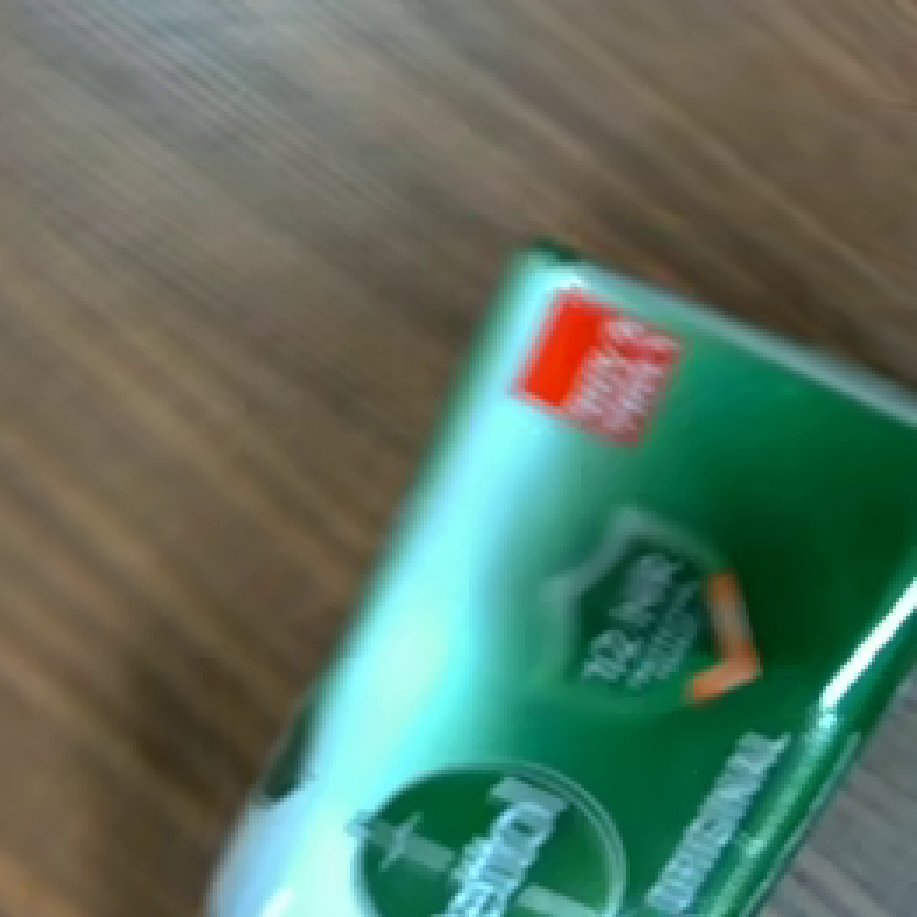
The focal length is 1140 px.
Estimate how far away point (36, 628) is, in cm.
14.8
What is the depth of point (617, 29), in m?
0.130
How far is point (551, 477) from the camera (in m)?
0.115
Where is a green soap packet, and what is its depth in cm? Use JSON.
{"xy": [705, 519], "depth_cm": 11.5}
